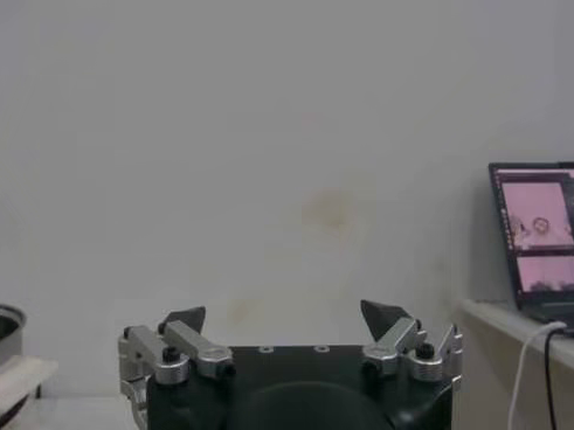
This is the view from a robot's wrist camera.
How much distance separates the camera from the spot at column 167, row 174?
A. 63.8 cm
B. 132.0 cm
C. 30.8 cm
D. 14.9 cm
A. 63.8 cm
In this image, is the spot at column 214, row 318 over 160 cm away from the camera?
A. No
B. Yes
A. No
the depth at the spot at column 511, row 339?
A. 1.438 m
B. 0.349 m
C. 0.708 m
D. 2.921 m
C. 0.708 m
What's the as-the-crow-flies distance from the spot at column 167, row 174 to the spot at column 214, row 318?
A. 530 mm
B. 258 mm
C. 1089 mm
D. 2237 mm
B. 258 mm
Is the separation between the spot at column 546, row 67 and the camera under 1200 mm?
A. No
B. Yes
B. Yes
